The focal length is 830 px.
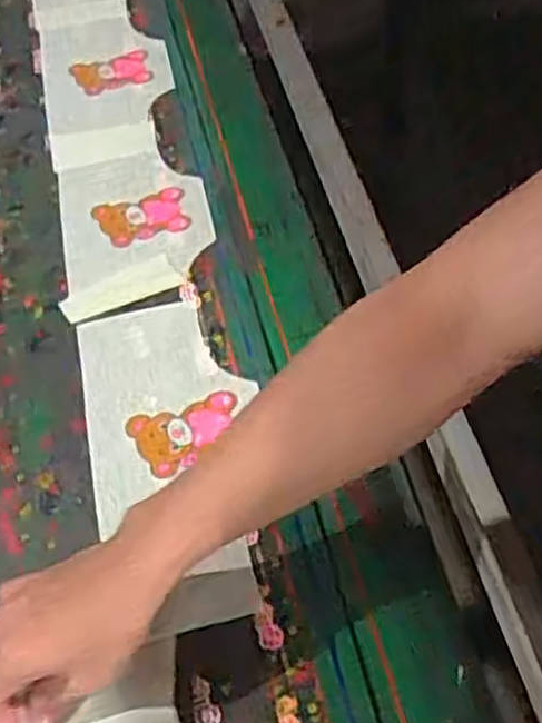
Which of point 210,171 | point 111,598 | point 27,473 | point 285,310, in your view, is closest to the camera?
point 111,598

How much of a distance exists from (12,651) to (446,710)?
10.68 inches

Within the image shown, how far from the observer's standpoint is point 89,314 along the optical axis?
726mm

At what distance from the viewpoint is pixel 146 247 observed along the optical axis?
76.5cm

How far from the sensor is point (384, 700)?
20.84 inches

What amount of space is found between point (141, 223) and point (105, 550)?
376 millimetres

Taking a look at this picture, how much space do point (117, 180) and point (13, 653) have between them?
48.2cm

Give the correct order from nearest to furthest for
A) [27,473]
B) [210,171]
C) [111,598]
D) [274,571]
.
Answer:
[111,598] → [274,571] → [27,473] → [210,171]

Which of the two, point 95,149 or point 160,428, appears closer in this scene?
point 160,428

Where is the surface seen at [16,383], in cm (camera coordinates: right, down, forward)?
(-20.5, 1.8, 68.3)

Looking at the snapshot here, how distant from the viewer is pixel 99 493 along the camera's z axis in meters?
0.630

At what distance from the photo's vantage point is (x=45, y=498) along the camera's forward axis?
63.0 centimetres

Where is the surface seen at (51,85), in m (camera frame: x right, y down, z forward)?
(-0.233, -0.294, 0.907)

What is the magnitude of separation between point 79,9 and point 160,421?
0.581 metres

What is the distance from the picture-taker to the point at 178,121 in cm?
87.9

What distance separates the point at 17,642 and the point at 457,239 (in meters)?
0.335

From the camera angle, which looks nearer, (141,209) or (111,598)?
(111,598)

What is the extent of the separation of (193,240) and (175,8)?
403 mm

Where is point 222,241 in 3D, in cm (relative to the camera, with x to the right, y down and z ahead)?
(-4.5, -11.0, 77.3)

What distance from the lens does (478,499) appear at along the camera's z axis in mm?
602

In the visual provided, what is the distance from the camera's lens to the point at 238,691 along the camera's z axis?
533 millimetres

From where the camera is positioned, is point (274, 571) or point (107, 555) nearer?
point (107, 555)

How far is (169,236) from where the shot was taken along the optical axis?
77.3 centimetres
